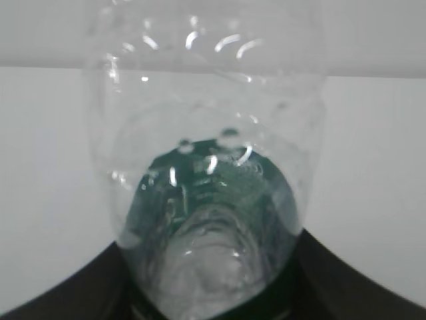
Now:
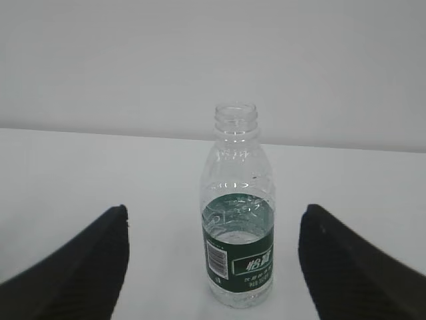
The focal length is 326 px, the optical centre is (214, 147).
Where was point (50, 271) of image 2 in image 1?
on the gripper
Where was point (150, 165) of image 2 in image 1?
[89, 108]
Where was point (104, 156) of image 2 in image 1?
[22, 96]
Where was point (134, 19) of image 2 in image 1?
out of view
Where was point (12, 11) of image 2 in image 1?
out of view
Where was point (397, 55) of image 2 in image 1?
out of view
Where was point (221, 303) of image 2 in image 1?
out of view
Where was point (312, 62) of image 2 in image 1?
out of view
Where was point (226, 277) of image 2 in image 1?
out of view
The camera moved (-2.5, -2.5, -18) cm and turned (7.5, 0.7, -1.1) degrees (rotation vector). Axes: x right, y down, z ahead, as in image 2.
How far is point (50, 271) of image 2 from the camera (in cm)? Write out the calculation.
In image 1: it moves with the camera, so can't triangulate
Depth ≈ 7.7 cm
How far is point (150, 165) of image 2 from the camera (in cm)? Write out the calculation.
In image 1: (89, 108)
Lens distortion: small
Without the rotation = (89, 108) rotated by (-7.5, -0.7, 1.1) degrees = (86, 148)
Parallax in x = 86 − 150 = -64 px
Pixels from centre = 86 − 214 = -128 px
Depth = (focal length × move right − pixels from centre × move ahead) / parallax = (326 × (-2.5) − (-128) × (-18)) / (-64) = (-815 − 2304) / (-64) = -3119 / (-64) = 48.7 cm
